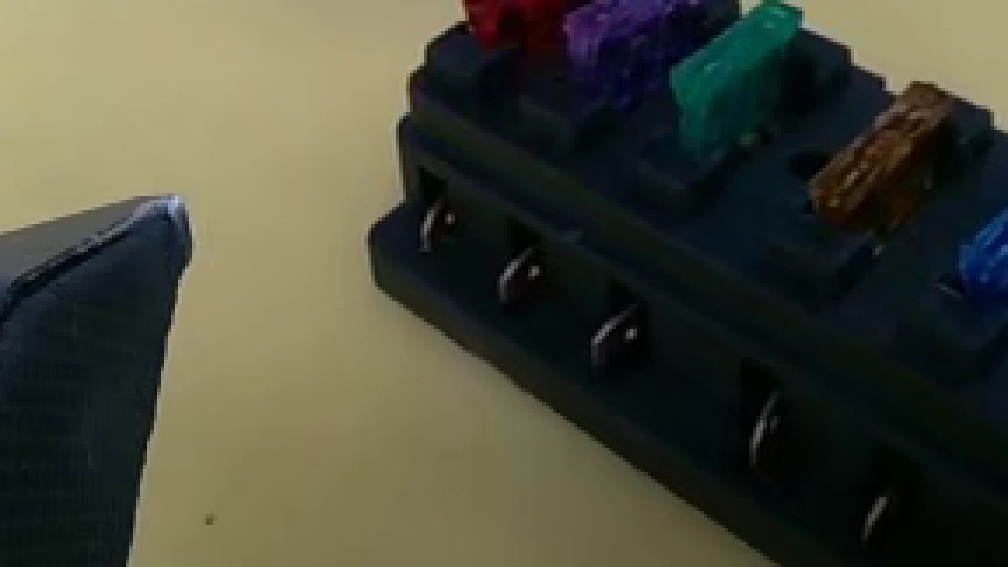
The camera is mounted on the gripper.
In standard image pixel coordinates, would the check x(the green fuse at x=729, y=82) > x(the red fuse at x=519, y=1) pass? Yes
If this photo were flipped horizontally, left to right, would the red fuse at x=519, y=1 be on the right or left side of the green fuse at x=729, y=82? Right
